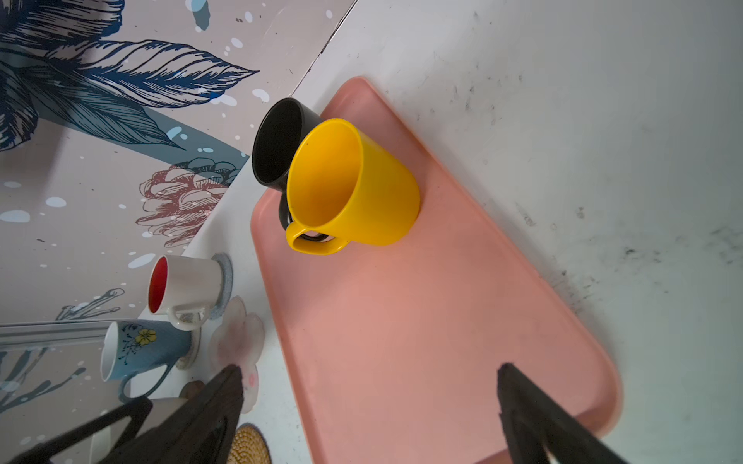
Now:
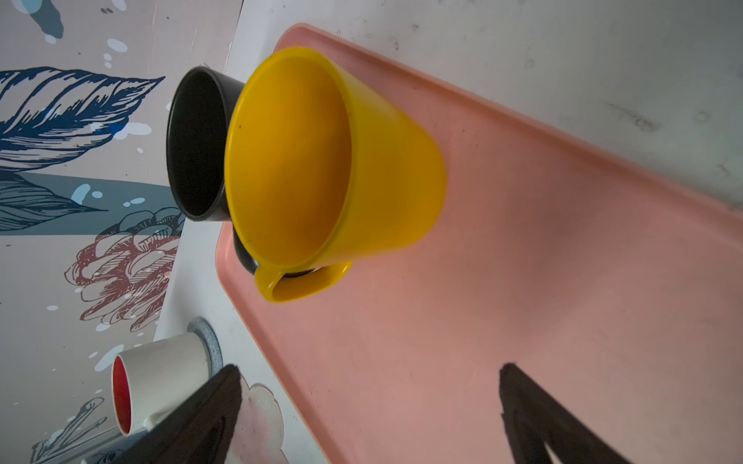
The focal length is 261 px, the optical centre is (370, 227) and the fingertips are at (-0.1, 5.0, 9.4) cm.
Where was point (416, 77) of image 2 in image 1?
[421, 145]
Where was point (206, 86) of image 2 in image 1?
[294, 108]
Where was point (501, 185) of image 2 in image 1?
[447, 229]
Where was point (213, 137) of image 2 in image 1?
[287, 138]
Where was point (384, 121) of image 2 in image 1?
[382, 171]
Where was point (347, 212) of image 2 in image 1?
[347, 208]
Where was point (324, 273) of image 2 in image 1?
[327, 245]
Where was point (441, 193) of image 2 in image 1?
[412, 221]
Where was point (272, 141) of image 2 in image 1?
[321, 156]
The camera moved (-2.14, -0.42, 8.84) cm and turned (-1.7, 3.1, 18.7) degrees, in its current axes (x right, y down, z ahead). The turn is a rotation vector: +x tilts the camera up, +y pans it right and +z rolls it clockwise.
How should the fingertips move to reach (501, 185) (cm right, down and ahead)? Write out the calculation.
Match in image 1: (447, 229)
Lens distortion: small
With the camera's turn undone = (447, 229) rotated by (1.7, -3.1, -18.7) degrees = (428, 199)
Parallax in x = 428 − 501 = -73 px
Pixels from centre = 428 − 370 = 58 px
Depth = (focal length × move right − pixels from centre × move ahead) ÷ parallax = (261 × (-2.14) − 58 × 8.84) ÷ (-73) = (-558.54 − 512.72) ÷ (-73) = -1071.26 ÷ (-73) = 14.7 cm
Right of the camera ≈ 7.4 cm
Down from the camera ≈ -2.2 cm
Offset = (right, down, depth) − fingertips = (7.4, -2.2, 14.7) − (-0.1, 5.0, 9.4) = (7.5, -7.2, 5.3) cm
Would the fingertips close on that exact spot? no
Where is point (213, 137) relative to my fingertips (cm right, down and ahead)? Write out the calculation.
Match in image 1: (287, 138)
Lens distortion: small, but non-square pixels can throw off triangulation
Estimated depth ≈ 18.3 cm
Right of the camera ≈ -11.1 cm
Down from the camera ≈ -6.0 cm
Offset = (right, down, depth) − fingertips = (-11.1, -6.0, 18.3) − (-0.1, 5.0, 9.4) = (-11.0, -11.0, 8.9) cm
Would the fingertips close on that exact spot? no
